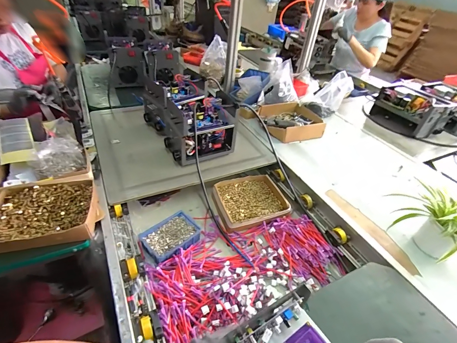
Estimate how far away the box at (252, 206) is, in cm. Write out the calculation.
Endpoints: (217, 211), (280, 190)
Real size: about 22.3 cm
Apparent size = sqrt((280 - 217)^2 + (211 - 190)^2) = 66 px
Focal length: about 260 px
Distance from the camera = focal length * real size / apparent size = 260 * 22.3 / 66 = 87.8 cm
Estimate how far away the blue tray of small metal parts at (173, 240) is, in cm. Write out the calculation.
Endpoints: (145, 251), (195, 222)
Real size: about 16.3 cm
Apparent size = sqrt((195 - 145)^2 + (251 - 222)^2) = 58 px
Distance from the camera = focal length * real size / apparent size = 260 * 16.3 / 58 = 73.1 cm
